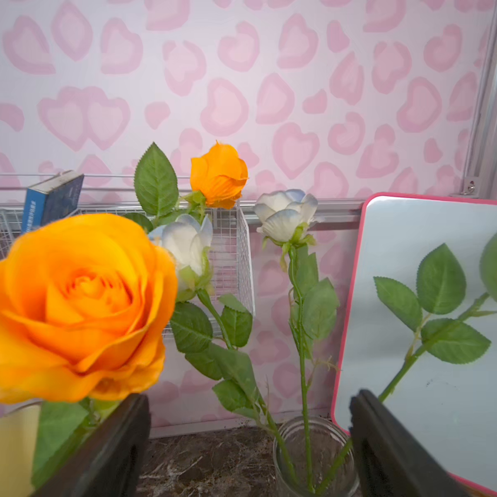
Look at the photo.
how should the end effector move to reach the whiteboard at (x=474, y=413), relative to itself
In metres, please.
0.302 m to the right, then 0.258 m down, then 0.178 m forward

